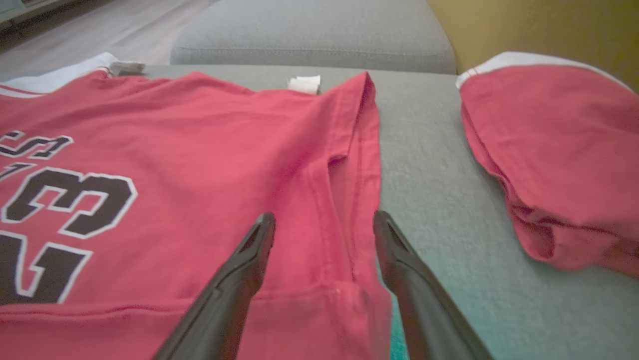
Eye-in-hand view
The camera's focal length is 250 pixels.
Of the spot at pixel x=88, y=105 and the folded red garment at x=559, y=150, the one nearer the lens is the folded red garment at x=559, y=150.
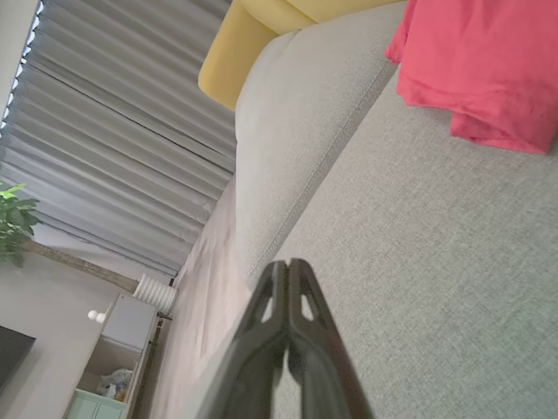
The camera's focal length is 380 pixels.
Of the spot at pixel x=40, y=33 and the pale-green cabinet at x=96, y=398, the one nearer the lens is the pale-green cabinet at x=96, y=398.
